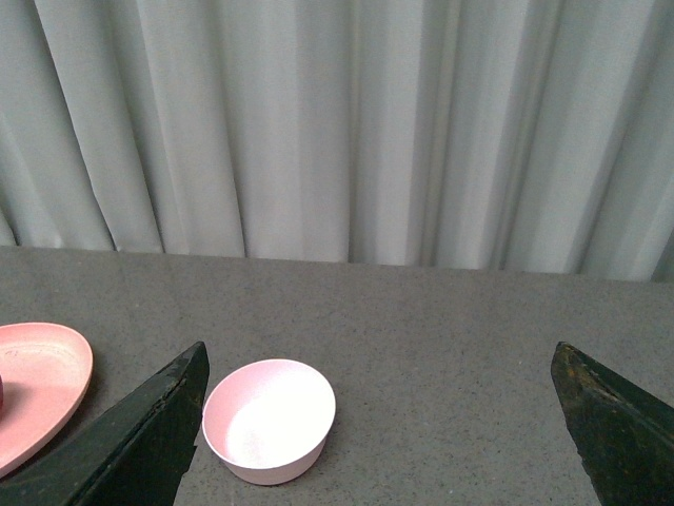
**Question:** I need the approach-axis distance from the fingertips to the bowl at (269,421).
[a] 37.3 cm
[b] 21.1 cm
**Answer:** b

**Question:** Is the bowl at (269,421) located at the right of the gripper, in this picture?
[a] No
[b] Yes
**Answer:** a

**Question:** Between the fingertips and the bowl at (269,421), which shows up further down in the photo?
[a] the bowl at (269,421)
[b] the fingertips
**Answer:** a

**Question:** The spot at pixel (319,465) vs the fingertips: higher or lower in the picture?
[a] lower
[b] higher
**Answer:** a

